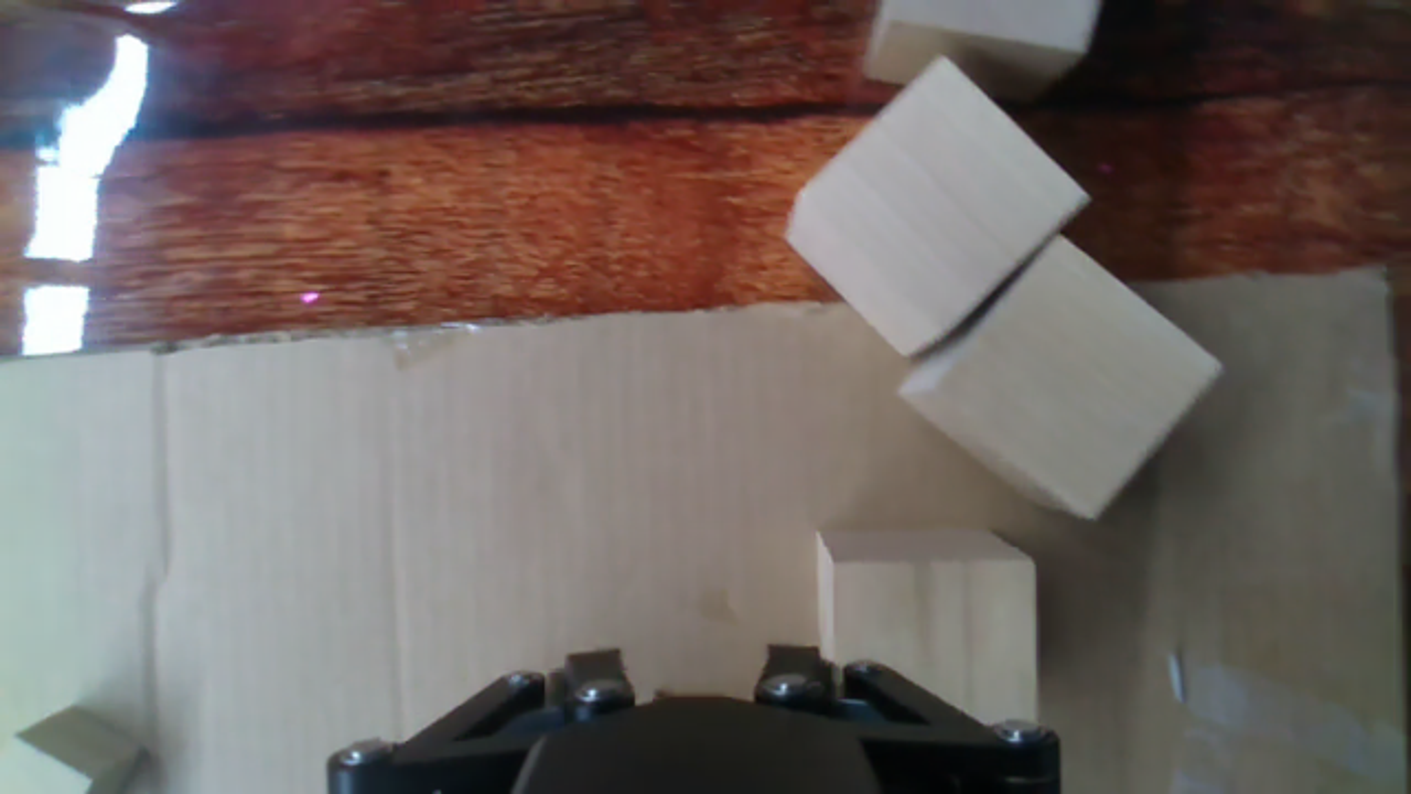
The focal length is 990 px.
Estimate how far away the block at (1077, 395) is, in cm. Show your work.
True size ≈ 6.2 cm
Edges: (984, 316), (1149, 455)
Size in the image = √((1149 - 984)² + (455 - 316)²) = 216 px
Distance = focal length × true size / size in the image = 990 × 6.2 / 216 = 28.4 cm
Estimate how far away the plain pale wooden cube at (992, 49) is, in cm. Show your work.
True size ≈ 6.6 cm
Edges: (869, 49), (1085, 49)
Size in the image = 1085 - 869 = 216 px
Distance = focal length × true size / size in the image = 990 × 6.6 / 216 = 30.2 cm
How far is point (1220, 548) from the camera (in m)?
0.349
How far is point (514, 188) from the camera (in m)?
0.357
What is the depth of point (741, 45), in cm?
35.6
